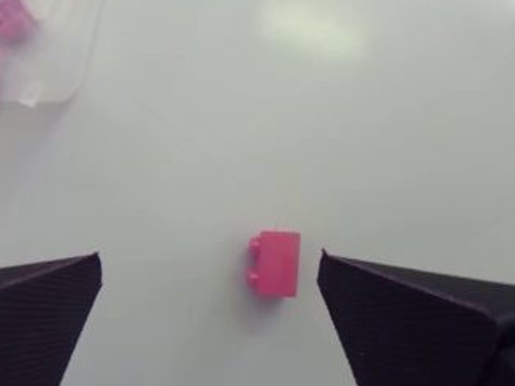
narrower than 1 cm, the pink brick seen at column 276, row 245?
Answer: no
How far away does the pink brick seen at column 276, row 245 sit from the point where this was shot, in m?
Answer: 0.169 m, roughly.
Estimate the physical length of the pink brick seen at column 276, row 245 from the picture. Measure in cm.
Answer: 3.1 cm, roughly.
